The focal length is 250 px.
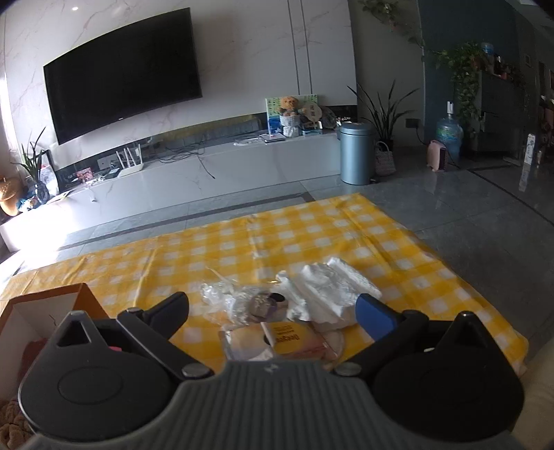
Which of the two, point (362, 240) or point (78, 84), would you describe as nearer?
point (362, 240)

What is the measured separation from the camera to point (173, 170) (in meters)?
1.57

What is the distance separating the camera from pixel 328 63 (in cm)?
160.3

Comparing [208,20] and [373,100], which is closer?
[208,20]

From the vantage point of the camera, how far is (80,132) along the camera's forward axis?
1.38 m

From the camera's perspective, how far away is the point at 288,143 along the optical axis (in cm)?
165.0

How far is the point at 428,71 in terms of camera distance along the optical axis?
5.589ft

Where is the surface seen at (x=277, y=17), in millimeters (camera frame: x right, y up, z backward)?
(27, 1507, -1353)

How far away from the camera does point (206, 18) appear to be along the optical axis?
1.27m

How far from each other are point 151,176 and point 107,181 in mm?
339

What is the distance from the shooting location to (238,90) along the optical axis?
160.7cm

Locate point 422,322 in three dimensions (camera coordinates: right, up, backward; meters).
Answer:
(0.053, -0.032, -0.077)

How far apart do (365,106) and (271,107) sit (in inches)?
30.62

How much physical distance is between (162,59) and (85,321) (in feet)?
5.88

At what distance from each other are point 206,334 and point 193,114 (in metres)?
1.69

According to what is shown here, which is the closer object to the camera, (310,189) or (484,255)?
(484,255)

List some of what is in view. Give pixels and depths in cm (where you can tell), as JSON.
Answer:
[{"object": "yellow checked cloth", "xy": [311, 228], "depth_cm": 54.8}, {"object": "flat packet", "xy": [291, 337], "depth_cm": 28.4}, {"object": "crumpled clear bag", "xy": [225, 297]}, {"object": "white folded wad", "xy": [329, 295], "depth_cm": 33.8}]

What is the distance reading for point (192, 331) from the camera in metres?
0.35
